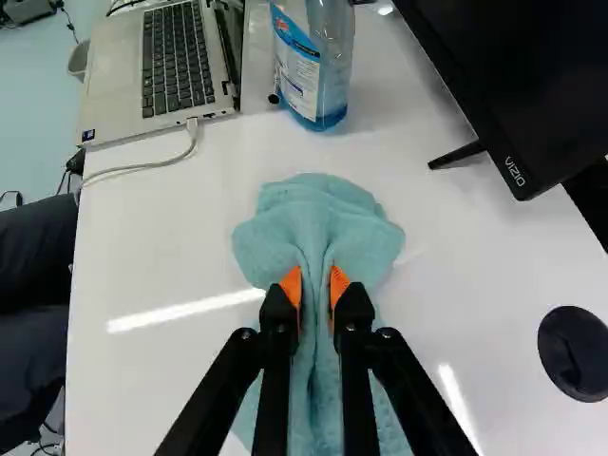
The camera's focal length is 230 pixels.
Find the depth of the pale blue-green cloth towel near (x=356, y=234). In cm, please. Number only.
20.0
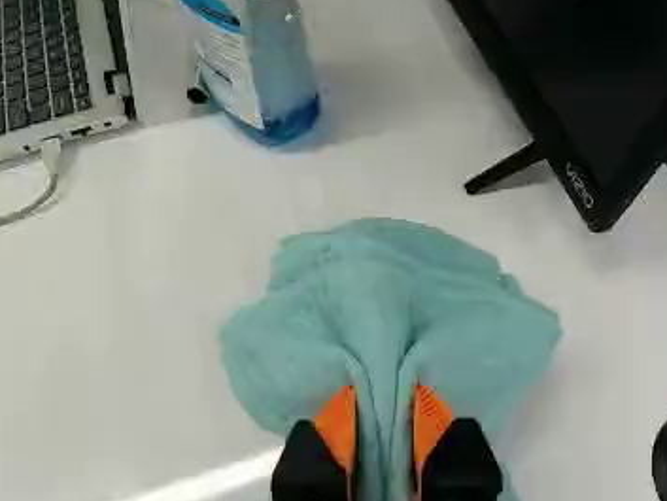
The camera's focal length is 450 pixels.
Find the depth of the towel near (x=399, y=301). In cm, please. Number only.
19.7
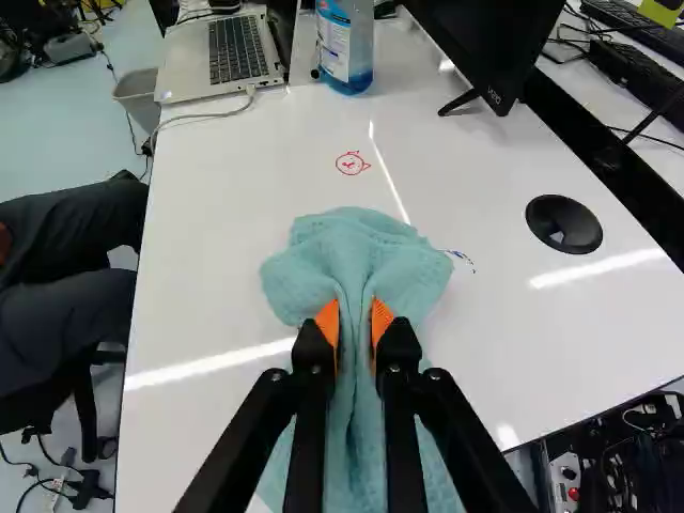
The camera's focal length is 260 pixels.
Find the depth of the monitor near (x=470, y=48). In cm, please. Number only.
36.5
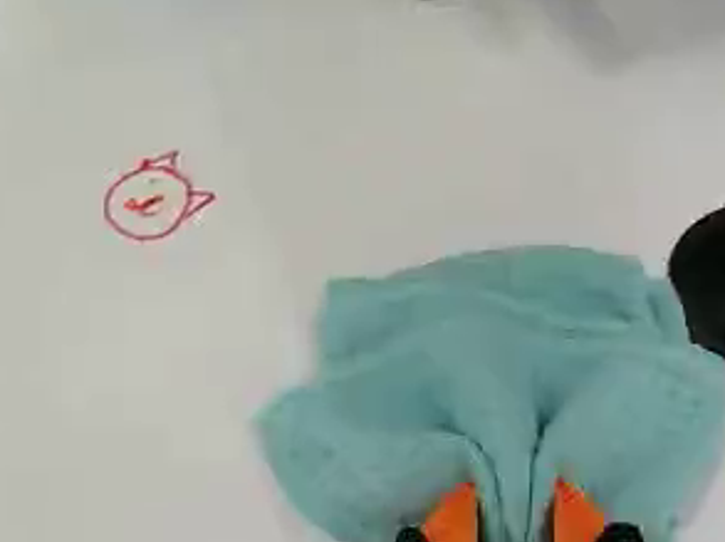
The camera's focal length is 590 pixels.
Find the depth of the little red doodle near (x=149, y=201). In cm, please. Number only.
31.8
